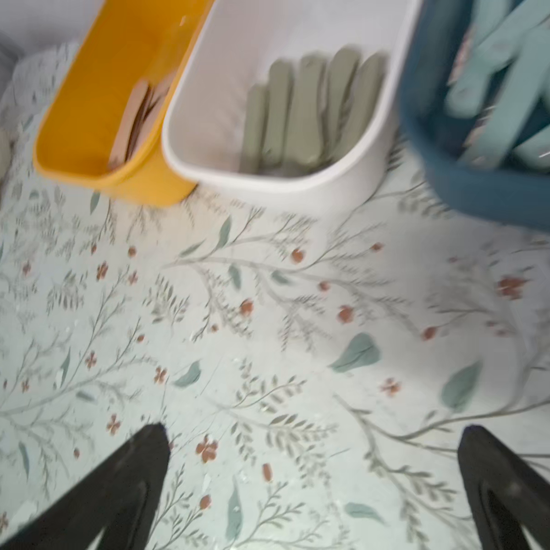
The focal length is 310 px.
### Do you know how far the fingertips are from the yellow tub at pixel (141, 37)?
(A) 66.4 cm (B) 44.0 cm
(B)

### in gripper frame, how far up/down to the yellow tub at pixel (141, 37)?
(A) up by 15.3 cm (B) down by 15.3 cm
(A)

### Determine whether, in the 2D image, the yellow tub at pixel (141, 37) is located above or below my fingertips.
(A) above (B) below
(A)

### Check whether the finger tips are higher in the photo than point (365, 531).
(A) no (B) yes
(B)

